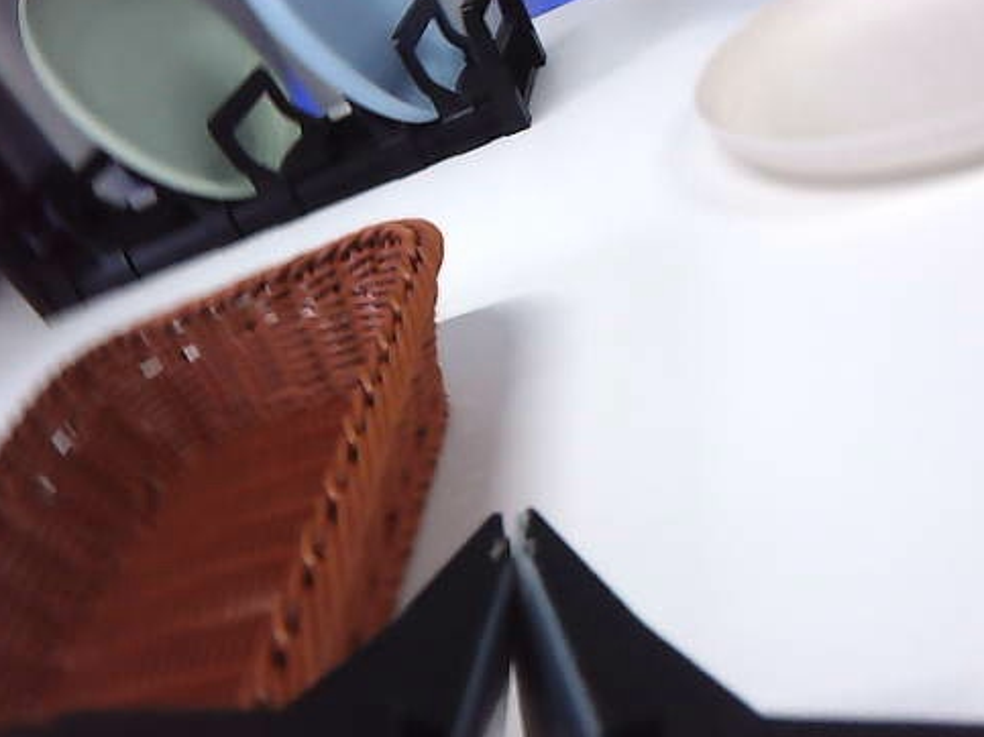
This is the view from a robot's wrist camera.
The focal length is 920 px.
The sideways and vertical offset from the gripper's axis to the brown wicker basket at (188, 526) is 13 cm to the left and 12 cm down.
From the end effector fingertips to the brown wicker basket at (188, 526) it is 28 cm.
